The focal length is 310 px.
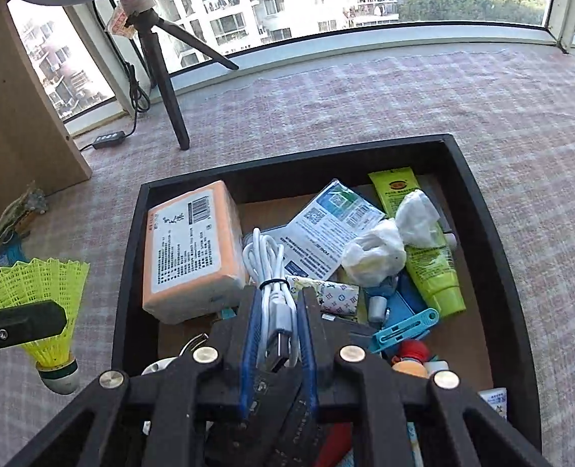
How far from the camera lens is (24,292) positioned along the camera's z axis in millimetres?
110

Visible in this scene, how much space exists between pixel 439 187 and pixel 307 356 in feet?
0.860

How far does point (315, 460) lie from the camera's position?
150 mm

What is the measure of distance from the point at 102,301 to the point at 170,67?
1.266 feet

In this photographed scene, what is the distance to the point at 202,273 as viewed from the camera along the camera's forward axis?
21.9cm

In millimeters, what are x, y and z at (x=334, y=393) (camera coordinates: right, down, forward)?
(12, 41, 72)

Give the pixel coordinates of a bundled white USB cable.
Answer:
[270,277]

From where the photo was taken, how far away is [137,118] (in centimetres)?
44.8

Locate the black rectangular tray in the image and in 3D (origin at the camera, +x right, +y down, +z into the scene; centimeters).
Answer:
(126, 282), at (-14.0, 4.5, 24.6)

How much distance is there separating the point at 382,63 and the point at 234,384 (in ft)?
1.555

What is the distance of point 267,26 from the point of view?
0.417 metres

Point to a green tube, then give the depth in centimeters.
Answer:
[425, 251], 23.1 centimeters

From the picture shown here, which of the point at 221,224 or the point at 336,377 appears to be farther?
the point at 221,224

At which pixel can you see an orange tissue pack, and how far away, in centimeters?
(192,251), 23.6 centimeters

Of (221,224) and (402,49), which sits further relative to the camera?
(402,49)

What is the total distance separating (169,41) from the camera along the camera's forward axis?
0.411 metres

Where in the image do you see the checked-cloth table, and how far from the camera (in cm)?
(531, 120), 31.1 cm

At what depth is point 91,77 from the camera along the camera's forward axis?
40.8 centimetres

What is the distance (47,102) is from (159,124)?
0.595ft

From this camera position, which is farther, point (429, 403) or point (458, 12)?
point (458, 12)

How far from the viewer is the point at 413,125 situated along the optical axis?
0.337 m

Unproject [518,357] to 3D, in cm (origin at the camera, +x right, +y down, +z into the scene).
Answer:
(16.2, 9.0, 16.1)
